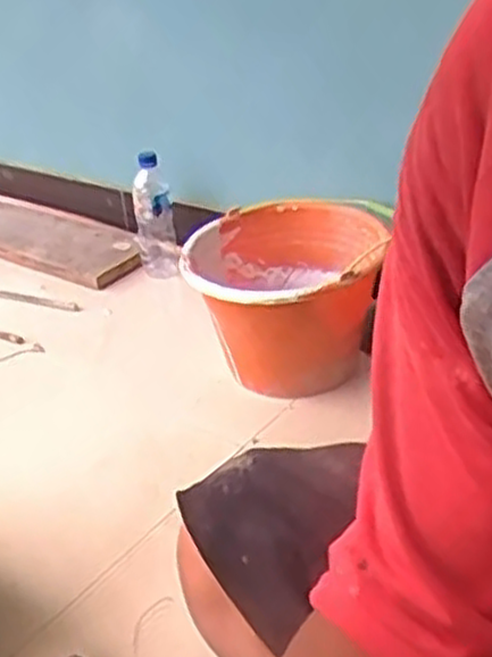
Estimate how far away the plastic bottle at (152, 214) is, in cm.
147.3
